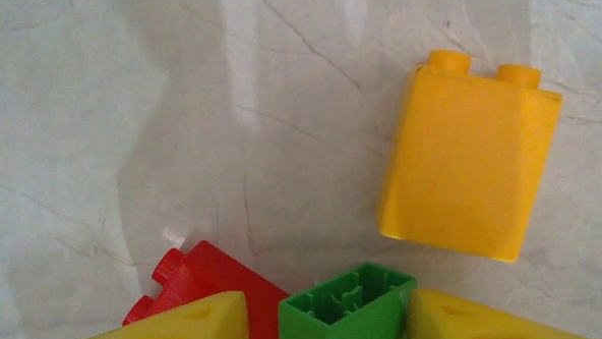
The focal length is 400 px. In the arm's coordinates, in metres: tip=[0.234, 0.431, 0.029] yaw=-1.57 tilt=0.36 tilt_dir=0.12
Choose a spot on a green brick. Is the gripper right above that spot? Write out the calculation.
Green brick: pixel (345, 331)
Going straight down, the gripper lands at: (327, 311)
Gap right in the picture: about 0.004 m
Gap up in the picture: about 0.002 m
Picture right, in the arm's axes = (cos(yaw), sin(yaw)) = (cos(-1.57), sin(-1.57)) = (0.001, -1.000)
Picture up, in the arm's axes = (-sin(yaw), cos(yaw)) = (1.000, 0.001)
Move = gap right * picture right + gap up * picture up = 0.004 * (0.001, -1.000) + 0.002 * (1.000, 0.001) = (0.002, -0.004) m
Goal = tip + move = (0.234, 0.431) + (0.002, -0.004) = (0.236, 0.427) m
Distance to move = sqrt(0.002^2 + (-0.004)^2) = 0.004 m
Lined up (within 0.02 m)? 0.004 < 0.02, so yes
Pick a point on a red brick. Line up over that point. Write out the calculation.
Red brick: pixel (203, 281)
Going straight down, the gripper lands at: (327, 311)
Gap right in the picture: about -0.031 m
Gap up in the picture: about 0.005 m
Picture right, in the arm's axes = (cos(yaw), sin(yaw)) = (cos(-1.57), sin(-1.57)) = (0.001, -1.000)
Picture up, in the arm's axes = (-sin(yaw), cos(yaw)) = (1.000, 0.001)
Move = gap right * picture right + gap up * picture up = -0.031 * (0.001, -1.000) + 0.005 * (1.000, 0.001) = (0.005, 0.031) m
Goal = tip + move = (0.234, 0.431) + (0.005, 0.031) = (0.239, 0.462) m
Distance to move = sqrt(0.005^2 + 0.031^2) = 0.031 m
Lined up already (within 0.02 m)? 0.031 >= 0.02, so no
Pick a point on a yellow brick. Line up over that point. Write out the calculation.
Yellow brick: pixel (470, 164)
Going straight down, the gripper lands at: (327, 311)
Gap right in the picture: about 0.031 m
Gap up in the picture: about 0.035 m
Picture right, in the arm's axes = (cos(yaw), sin(yaw)) = (cos(-1.57), sin(-1.57)) = (0.001, -1.000)
Picture up, in the arm's axes = (-sin(yaw), cos(yaw)) = (1.000, 0.001)
Move = gap right * picture right + gap up * picture up = 0.031 * (0.001, -1.000) + 0.035 * (1.000, 0.001) = (0.035, -0.031) m
Goal = tip + move = (0.234, 0.431) + (0.035, -0.031) = (0.269, 0.400) m
Distance to move = sqrt(0.035^2 + (-0.031)^2) = 0.047 m
Lined up already (within 0.02 m)? 0.047 >= 0.02, so no
